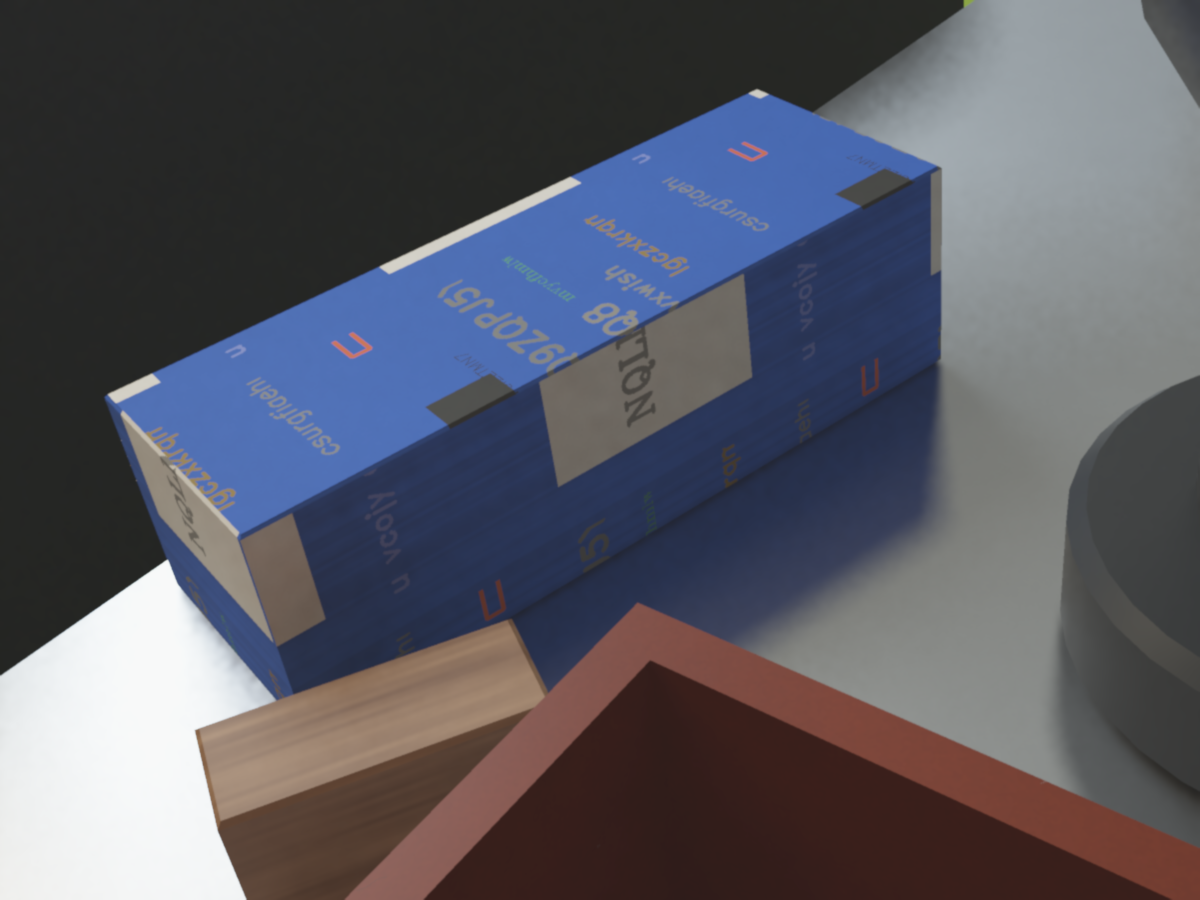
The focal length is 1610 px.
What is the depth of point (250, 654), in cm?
38.3
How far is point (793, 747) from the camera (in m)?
0.201
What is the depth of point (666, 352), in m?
0.388
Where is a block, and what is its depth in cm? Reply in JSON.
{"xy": [359, 761], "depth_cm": 31.7}
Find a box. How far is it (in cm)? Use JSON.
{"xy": [535, 388], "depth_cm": 36.7}
